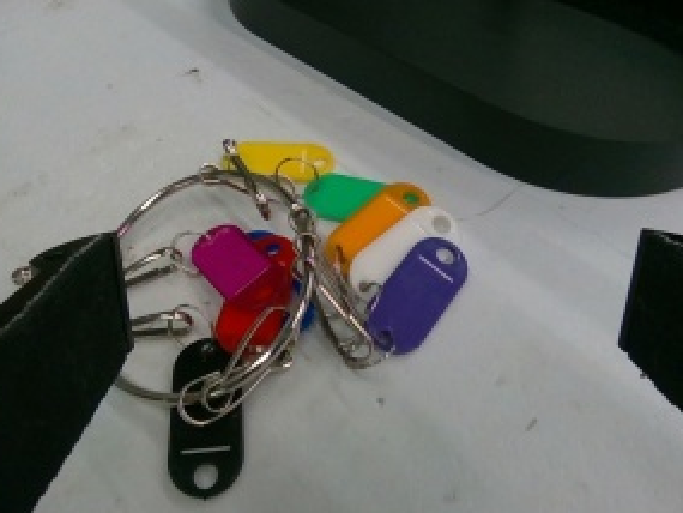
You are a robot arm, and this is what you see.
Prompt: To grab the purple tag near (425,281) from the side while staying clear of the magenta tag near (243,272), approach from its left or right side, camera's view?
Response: right

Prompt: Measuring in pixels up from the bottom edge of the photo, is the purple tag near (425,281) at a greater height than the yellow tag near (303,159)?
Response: no

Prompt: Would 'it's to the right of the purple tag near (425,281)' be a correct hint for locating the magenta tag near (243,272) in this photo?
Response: no

